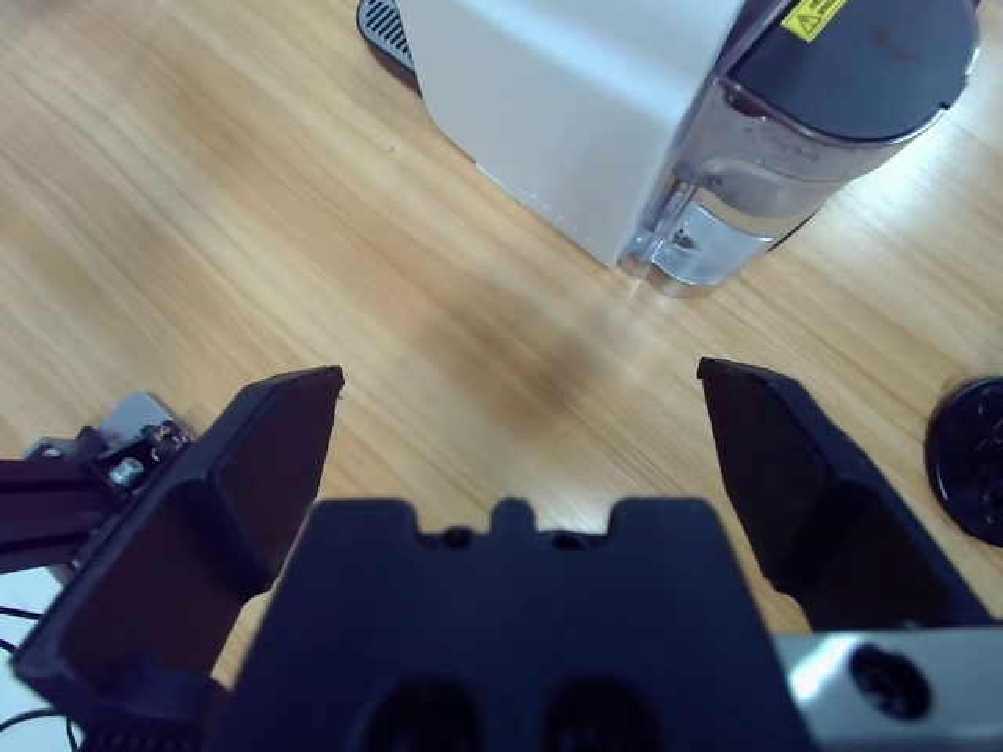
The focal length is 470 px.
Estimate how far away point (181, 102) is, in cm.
35.2
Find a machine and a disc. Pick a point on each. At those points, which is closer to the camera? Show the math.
Machine: at (579, 96), depth: about 20.7 cm
Disc: at (972, 461), depth: about 29.2 cm
Compare the depths: 20.7 < 29.2
Closer: machine
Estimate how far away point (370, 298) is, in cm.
32.6
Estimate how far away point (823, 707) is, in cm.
4.3
